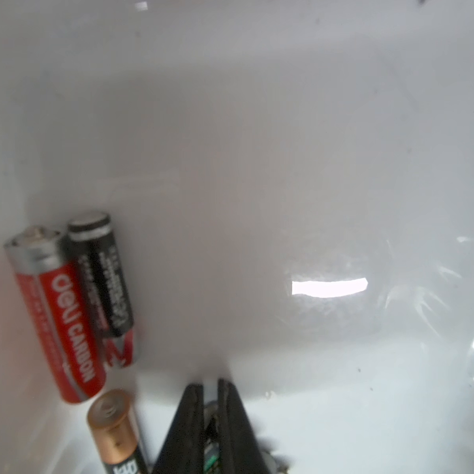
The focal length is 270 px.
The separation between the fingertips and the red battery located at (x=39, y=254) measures 7.1 centimetres.
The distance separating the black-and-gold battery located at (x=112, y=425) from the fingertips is 3.4 centimetres.
